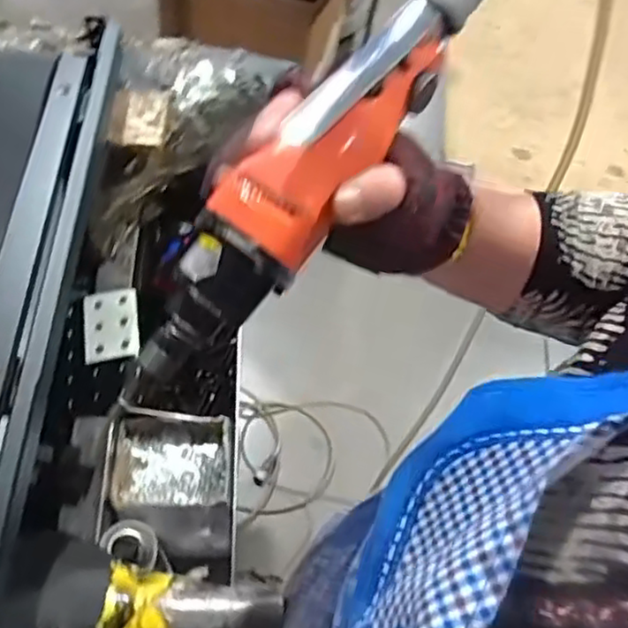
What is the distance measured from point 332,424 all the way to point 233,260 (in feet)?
4.102

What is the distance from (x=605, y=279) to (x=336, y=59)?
1.799 meters

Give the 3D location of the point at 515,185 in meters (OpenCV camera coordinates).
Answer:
(0.571, -0.371, 1.986)

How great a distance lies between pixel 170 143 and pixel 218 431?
11.90 inches

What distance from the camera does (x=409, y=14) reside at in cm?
31.3

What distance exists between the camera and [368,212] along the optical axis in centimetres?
31.1

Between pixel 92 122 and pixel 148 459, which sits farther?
pixel 148 459

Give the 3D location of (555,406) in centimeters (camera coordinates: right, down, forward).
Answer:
(9.6, 3.8, 27.9)

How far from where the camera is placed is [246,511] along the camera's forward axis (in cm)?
140.5

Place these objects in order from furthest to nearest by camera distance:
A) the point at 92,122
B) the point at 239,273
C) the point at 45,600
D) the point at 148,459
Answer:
1. the point at 148,459
2. the point at 92,122
3. the point at 45,600
4. the point at 239,273

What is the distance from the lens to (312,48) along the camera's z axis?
6.242ft

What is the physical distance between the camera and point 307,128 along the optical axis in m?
0.287

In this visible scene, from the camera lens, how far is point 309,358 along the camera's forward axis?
5.101ft

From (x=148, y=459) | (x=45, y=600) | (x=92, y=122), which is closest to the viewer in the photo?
(x=45, y=600)

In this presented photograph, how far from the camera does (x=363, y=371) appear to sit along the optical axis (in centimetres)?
158.1

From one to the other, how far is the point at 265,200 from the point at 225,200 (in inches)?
0.74

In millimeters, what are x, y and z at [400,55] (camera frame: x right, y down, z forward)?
(38, -116, 307)

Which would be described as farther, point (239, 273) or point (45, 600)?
point (45, 600)

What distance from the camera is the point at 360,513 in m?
0.493

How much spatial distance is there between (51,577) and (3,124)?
1.331ft

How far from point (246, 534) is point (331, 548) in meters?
0.967

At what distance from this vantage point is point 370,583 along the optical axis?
0.986ft

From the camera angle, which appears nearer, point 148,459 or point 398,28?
point 398,28
